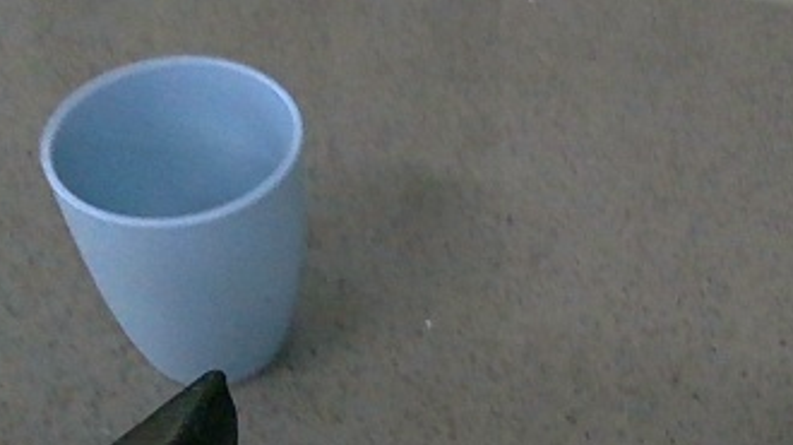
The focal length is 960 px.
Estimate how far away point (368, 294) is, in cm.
40.5
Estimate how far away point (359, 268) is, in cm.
41.5
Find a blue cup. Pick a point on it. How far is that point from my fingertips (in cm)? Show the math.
Where the fingertips would meet: pixel (621, 406), depth ≈ 10.2 cm
Blue cup: pixel (171, 155), depth ≈ 33.5 cm
Forward = object depth - fingertip depth = 33.5 - 10.2 = 23.3 cm
Right of the fingertips ≈ -13.7 cm
Down from the fingertips ≈ -3.9 cm
Straight-line distance = sqrt(forward^2 + right^2 + down^2) = sqrt(23.3^2 + (-13.7)^2 + (-3.9)^2) = 27.3 cm
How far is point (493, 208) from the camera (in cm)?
45.4
